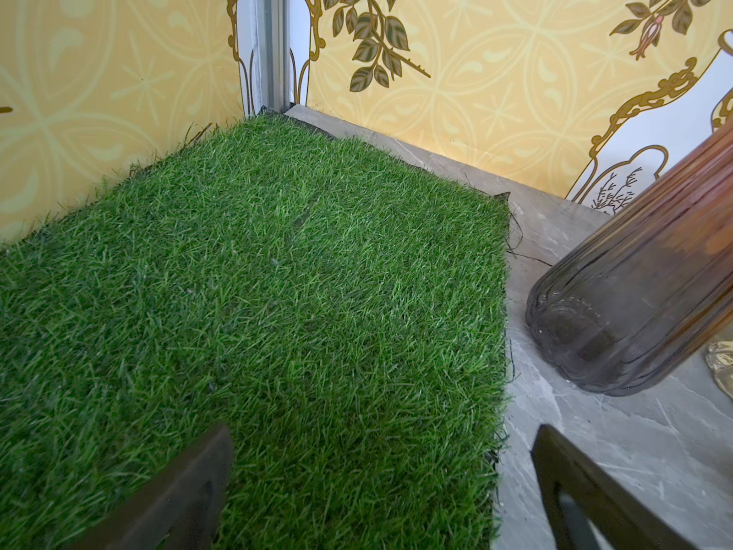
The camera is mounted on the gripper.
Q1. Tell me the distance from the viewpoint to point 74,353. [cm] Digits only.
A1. 17.3

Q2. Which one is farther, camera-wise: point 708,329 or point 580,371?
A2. point 580,371

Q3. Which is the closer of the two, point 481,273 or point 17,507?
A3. point 17,507

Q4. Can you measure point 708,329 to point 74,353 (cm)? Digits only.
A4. 35.7

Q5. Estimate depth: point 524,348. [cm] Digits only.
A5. 24.7

